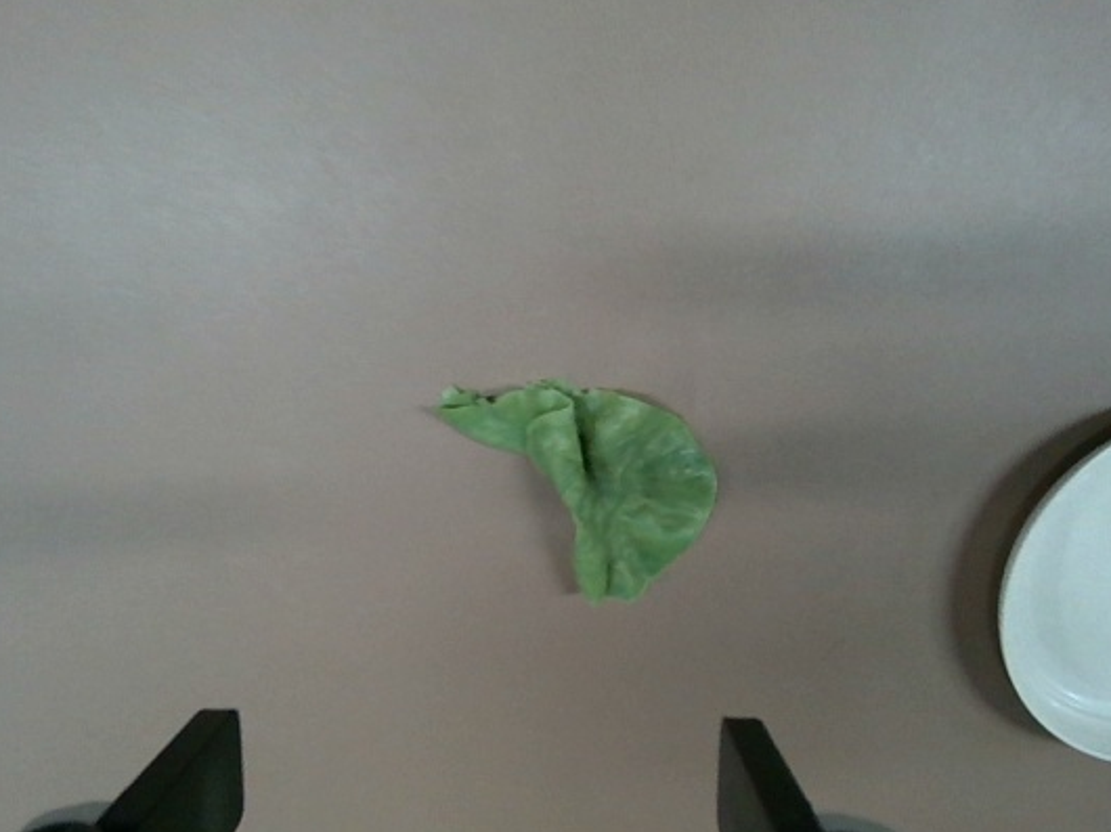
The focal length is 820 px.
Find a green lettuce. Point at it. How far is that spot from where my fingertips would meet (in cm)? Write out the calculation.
Where the fingertips would meet: pixel (481, 756), depth ≈ 16.4 cm
Green lettuce: pixel (632, 472), depth ≈ 40.6 cm
Forward = object depth − fingertip depth = 40.6 − 16.4 = 24.2 cm
Right of the fingertips ≈ 6.0 cm
Down from the fingertips ≈ -5.1 cm
Total distance = √(forward² + right² + down²) = √(24.2² + 6.0² + (-5.1)²) = 25.4 cm
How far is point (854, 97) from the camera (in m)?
0.37
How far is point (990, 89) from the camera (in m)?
0.37
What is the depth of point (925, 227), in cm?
38.3
